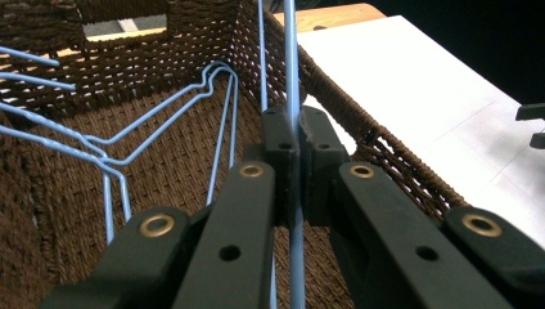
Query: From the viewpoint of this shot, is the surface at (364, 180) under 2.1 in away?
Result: no
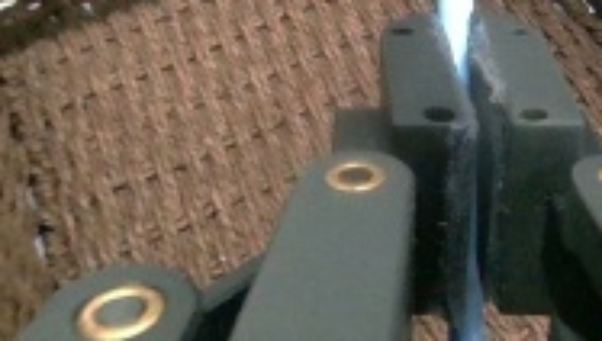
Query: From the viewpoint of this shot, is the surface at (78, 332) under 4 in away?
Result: yes
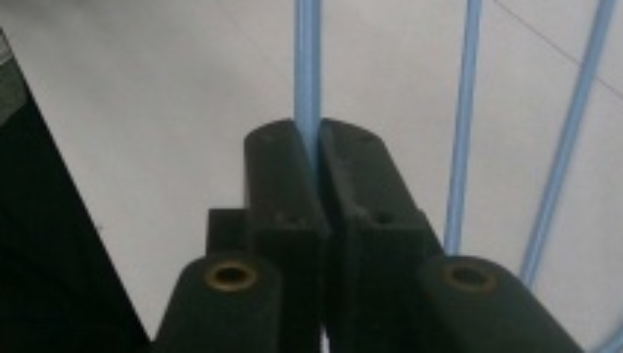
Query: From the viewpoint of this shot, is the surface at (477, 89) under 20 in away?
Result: yes
